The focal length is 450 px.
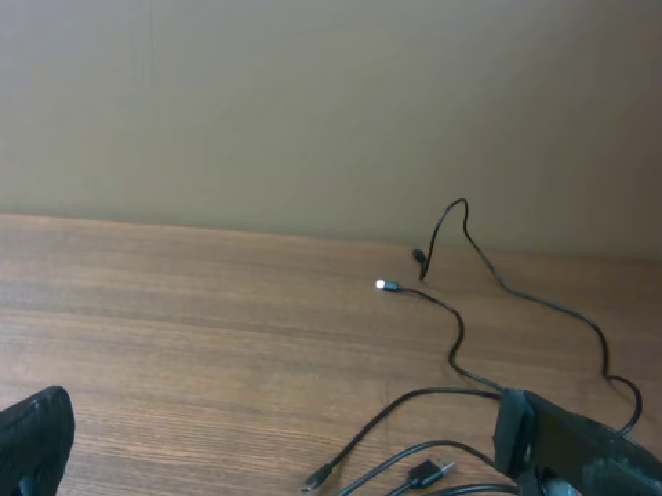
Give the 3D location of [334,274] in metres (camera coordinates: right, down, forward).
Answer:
(0.003, 0.032, 0.535)

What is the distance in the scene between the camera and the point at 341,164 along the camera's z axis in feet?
1.967

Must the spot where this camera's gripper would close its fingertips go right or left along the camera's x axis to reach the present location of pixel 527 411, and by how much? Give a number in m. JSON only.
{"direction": "right", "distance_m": 0.047}

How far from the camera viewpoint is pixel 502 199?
0.622m

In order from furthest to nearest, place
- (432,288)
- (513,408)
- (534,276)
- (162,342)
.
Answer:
(534,276) → (432,288) → (162,342) → (513,408)

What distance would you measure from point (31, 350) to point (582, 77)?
2.160 ft

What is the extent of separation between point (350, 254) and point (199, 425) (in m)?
0.323

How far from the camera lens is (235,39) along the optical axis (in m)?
0.531

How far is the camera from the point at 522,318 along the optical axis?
1.594 feet

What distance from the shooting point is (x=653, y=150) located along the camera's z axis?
596 mm

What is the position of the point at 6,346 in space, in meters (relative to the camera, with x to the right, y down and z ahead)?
(-0.283, 0.086, 0.364)

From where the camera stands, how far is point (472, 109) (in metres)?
0.572

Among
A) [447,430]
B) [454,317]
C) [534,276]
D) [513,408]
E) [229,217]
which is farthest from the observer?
[229,217]

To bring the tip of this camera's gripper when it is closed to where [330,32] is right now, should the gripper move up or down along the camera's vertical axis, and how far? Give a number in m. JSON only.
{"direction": "up", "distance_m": 0.291}

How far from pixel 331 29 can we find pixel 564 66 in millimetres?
280

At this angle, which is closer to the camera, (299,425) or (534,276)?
(299,425)

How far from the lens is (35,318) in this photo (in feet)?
1.316

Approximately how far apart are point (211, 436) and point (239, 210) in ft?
1.218

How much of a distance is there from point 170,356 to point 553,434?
1.146 ft

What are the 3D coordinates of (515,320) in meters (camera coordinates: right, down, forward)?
(0.190, 0.075, 0.482)

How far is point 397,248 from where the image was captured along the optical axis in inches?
24.40

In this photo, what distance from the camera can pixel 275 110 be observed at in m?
0.568

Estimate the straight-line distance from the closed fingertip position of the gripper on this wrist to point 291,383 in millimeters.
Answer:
280

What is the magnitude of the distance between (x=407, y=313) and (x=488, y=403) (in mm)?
130

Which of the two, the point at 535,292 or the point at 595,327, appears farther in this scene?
the point at 535,292

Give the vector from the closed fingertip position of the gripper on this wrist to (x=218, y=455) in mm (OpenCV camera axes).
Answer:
(-67, 105, 200)

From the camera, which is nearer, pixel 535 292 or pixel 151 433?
pixel 151 433
